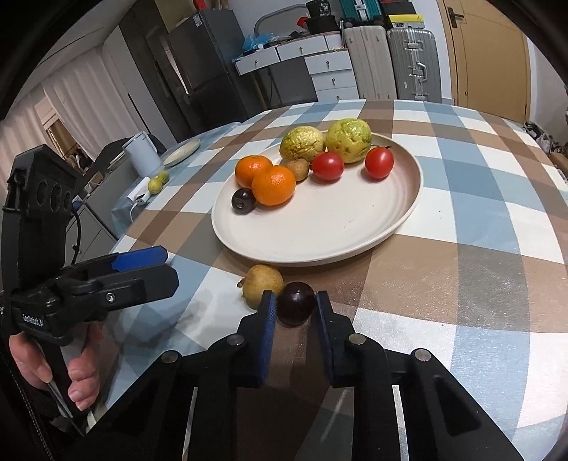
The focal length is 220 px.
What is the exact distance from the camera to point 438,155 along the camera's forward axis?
208 millimetres

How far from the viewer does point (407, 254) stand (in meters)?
0.144

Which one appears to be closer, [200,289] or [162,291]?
[162,291]

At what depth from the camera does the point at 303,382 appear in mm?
109

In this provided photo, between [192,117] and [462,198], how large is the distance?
9.357 feet

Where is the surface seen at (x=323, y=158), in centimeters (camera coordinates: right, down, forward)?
(2.9, -8.6, 20.4)

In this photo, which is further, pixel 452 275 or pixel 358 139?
pixel 358 139

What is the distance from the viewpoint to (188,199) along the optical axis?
0.303m

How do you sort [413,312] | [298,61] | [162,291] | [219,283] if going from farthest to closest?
1. [298,61]
2. [219,283]
3. [413,312]
4. [162,291]

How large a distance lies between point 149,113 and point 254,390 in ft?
11.661

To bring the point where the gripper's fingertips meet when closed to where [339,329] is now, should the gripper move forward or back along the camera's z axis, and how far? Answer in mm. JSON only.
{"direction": "back", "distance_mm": 44}

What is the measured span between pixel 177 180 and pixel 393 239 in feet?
1.342

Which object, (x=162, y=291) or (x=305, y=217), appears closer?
(x=162, y=291)

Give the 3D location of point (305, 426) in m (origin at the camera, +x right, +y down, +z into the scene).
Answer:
(0.006, 0.102, 0.090)

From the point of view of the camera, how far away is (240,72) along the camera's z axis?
1.524 meters

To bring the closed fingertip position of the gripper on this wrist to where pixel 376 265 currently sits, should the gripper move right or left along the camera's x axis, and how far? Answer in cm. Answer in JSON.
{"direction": "right", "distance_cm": 5.7}

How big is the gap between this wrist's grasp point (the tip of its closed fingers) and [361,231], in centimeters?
8.1

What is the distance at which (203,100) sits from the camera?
1845mm

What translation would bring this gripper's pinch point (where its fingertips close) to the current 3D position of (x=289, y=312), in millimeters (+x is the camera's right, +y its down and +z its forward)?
(-4, 4, -3)

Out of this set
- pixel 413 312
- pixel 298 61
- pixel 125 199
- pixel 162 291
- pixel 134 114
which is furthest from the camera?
pixel 134 114

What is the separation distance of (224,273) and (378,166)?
0.174 meters

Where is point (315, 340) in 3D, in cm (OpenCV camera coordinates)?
(1.3, 5.9, 12.5)

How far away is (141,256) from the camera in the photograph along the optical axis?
0.552 ft

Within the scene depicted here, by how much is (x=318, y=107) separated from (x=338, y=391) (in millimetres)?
528

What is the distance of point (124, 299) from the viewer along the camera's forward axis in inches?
3.19

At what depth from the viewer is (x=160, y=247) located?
0.185 metres

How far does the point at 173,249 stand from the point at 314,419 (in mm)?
229
